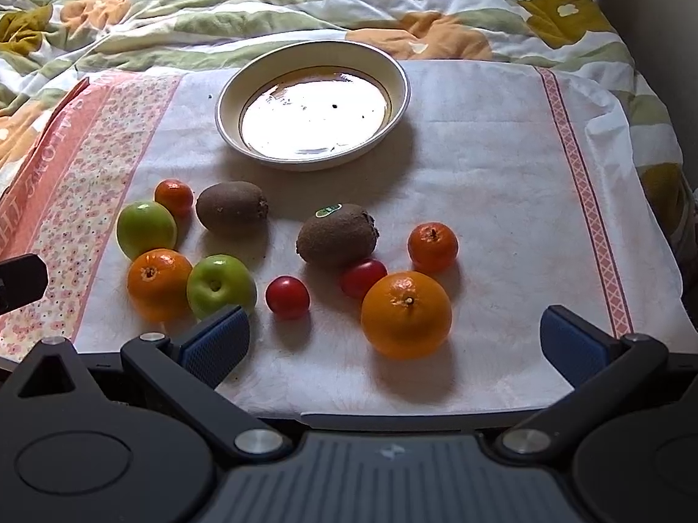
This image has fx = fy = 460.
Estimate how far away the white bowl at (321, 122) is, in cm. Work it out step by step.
True size: about 20.0 cm
Opposite edges: (217, 127), (408, 83)
Apparent size = sqrt((408 - 217)^2 + (127 - 83)^2) = 196 px
Depth = focal length * true size / apparent size = 460 * 20.0 / 196 = 46.9 cm
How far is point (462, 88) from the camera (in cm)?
50.2
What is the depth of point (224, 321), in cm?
11.6
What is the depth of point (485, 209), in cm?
40.0
